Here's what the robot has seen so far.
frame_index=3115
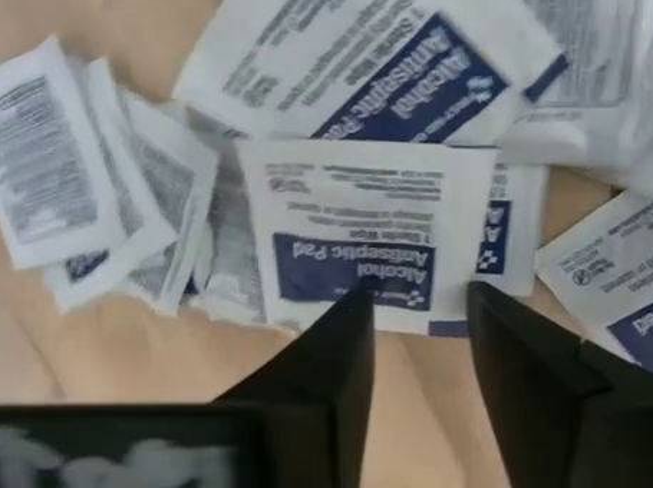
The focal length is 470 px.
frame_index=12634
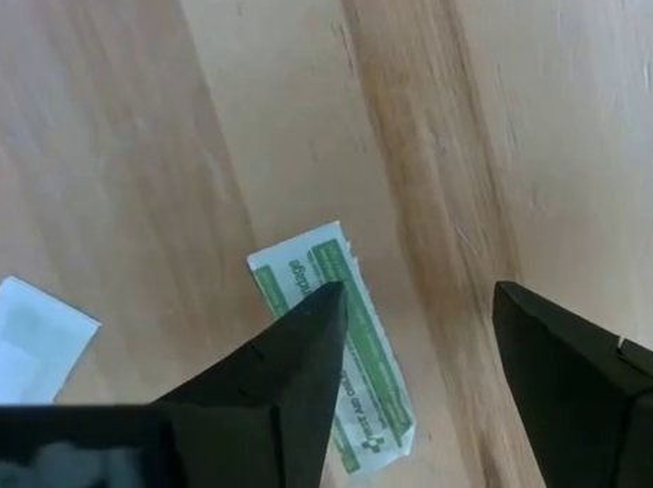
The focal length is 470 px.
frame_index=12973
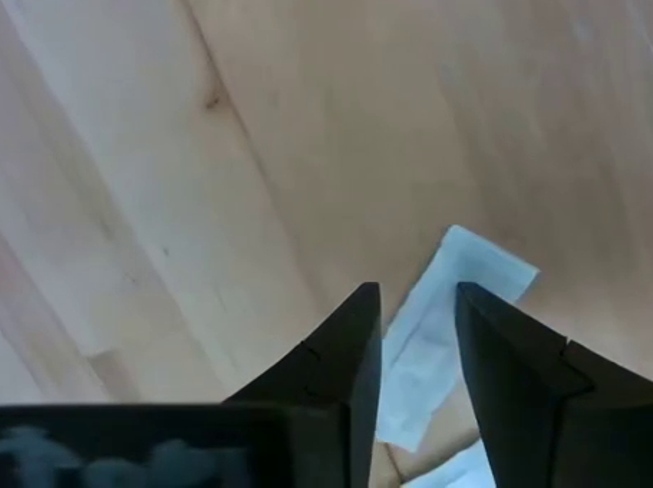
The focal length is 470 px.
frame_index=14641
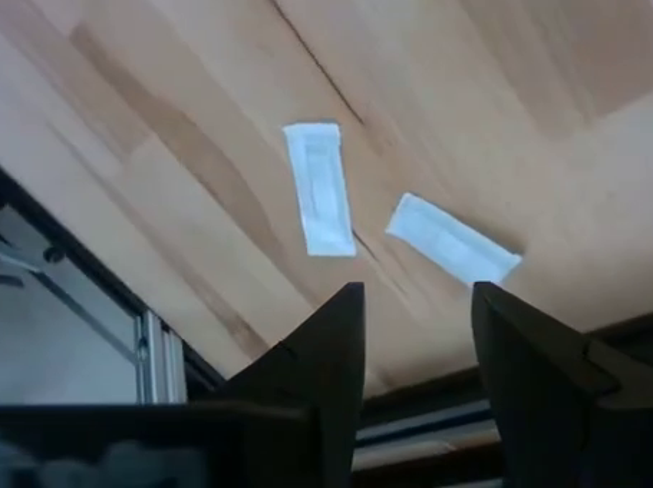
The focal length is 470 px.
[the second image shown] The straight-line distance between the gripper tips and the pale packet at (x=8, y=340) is 9.4 cm.
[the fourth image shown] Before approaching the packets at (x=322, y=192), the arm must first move 3.6 cm to the left and 0.4 cm up.
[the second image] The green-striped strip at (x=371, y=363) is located 2.0 cm from the end effector's fingertips.
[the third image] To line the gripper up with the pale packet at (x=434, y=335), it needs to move 0.1 cm to the right.
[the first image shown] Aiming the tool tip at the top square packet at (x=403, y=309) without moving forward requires 0.6 cm to the left and 0.0 cm down.
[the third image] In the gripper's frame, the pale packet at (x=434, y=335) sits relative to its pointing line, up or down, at 0.7 cm down.
